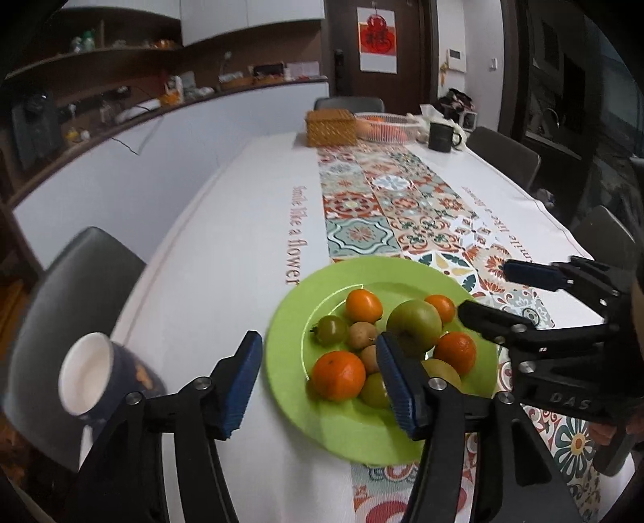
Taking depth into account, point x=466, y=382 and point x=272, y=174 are 56 centimeters apart.
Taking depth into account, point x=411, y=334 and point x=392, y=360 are 10 centimeters apart.
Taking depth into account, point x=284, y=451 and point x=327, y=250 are 25 centimeters apart.
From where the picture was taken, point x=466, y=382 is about 17 centimeters away.
